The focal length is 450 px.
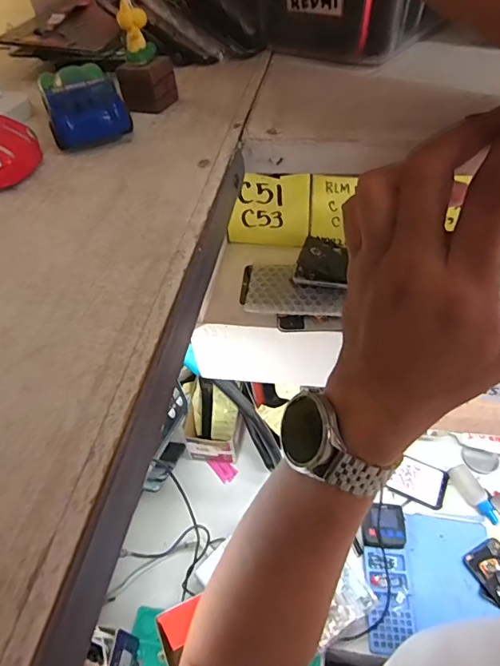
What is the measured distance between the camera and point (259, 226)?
20.11 inches

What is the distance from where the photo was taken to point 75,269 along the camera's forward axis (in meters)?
0.171

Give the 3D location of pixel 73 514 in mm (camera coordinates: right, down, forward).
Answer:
(-41, 42, 105)

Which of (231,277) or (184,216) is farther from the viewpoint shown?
(231,277)

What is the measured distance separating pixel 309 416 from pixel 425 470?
2.313 ft

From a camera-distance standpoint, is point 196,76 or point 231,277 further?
point 231,277

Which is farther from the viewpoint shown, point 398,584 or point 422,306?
point 398,584

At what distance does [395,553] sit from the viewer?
0.769 m

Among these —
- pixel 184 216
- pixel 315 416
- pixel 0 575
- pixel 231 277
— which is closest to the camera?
pixel 0 575

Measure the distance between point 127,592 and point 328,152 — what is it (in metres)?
0.792

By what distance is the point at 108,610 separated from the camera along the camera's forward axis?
0.739 meters

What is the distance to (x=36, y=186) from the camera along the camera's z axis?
21.2 cm

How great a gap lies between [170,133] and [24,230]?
0.316 feet

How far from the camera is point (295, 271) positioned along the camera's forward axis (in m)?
0.469

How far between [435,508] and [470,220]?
766 mm

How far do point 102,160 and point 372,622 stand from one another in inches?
30.50

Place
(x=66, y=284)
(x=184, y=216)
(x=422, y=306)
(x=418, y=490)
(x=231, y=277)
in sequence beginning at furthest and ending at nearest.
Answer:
(x=418, y=490) → (x=231, y=277) → (x=422, y=306) → (x=184, y=216) → (x=66, y=284)

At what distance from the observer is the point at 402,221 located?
208 millimetres

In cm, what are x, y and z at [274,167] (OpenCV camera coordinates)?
(1.3, -8.6, 23.3)

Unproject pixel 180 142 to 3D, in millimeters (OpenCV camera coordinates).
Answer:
(-36, -98, 233)

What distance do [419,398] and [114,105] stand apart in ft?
0.704

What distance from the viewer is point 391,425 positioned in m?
0.241

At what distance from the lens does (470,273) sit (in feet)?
0.644
